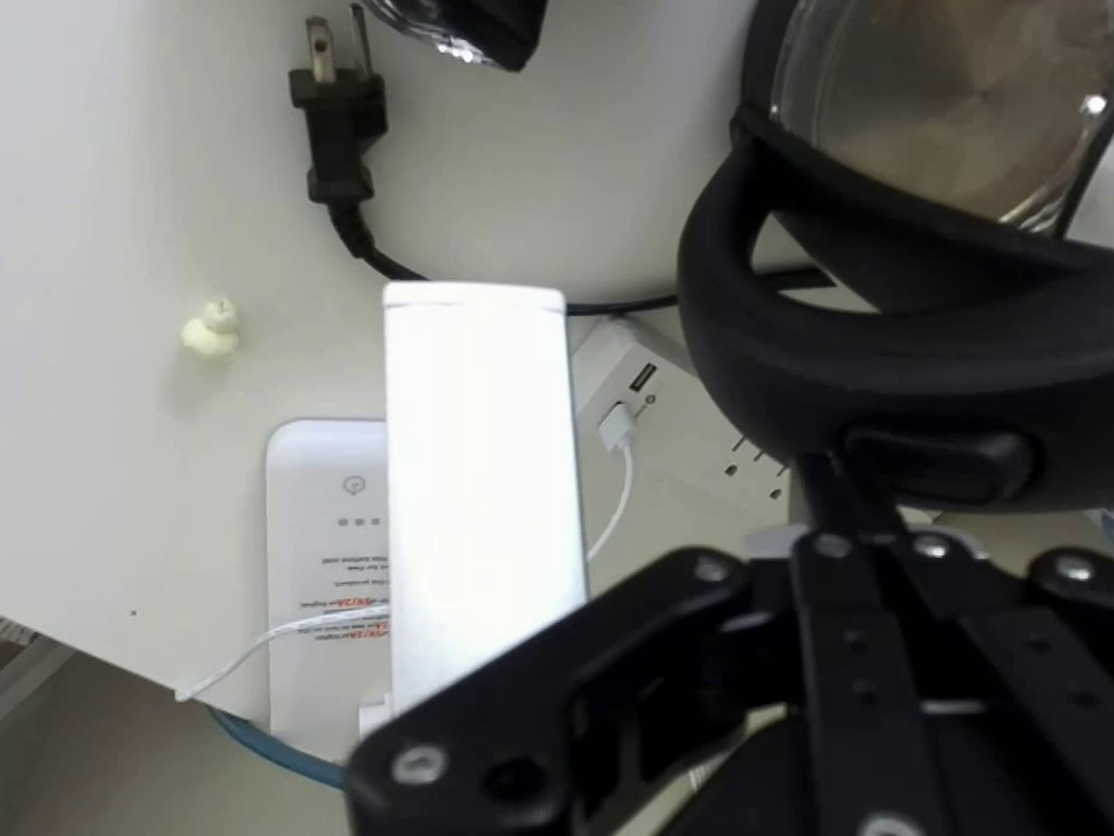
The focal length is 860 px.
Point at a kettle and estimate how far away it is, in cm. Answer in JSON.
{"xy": [1091, 172], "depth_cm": 17.5}
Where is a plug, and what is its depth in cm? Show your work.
Pixel: (337, 92)
Endpoints: (305, 120), (384, 107)
Span in pixels = √((384 - 305)² + (120 - 107)²) = 80 px
Physical span ≈ 2.4 cm
Depth = focal length · physical span / span in pixels = 860 · 2.4 / 80 = 25.8 cm
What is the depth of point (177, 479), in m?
0.327
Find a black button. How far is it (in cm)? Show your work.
Pixel: (939, 466)
Endpoints: (854, 464), (1032, 469)
Span in pixels = √((1032 - 854)² + (469 - 464)²) = 178 px
Physical span ≈ 3.2 cm
Depth = focal length · physical span / span in pixels = 860 · 3.2 / 178 = 15.5 cm
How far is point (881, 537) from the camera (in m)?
0.132
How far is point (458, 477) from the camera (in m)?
0.148
